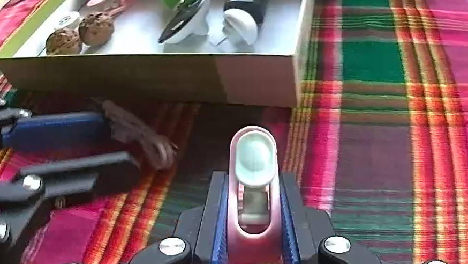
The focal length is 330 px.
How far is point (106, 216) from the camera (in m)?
0.14
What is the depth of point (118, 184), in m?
0.13
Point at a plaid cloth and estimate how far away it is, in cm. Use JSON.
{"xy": [467, 123], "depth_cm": 14.2}
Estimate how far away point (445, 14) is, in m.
0.20
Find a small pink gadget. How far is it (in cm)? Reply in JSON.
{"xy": [253, 159], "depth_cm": 11.5}
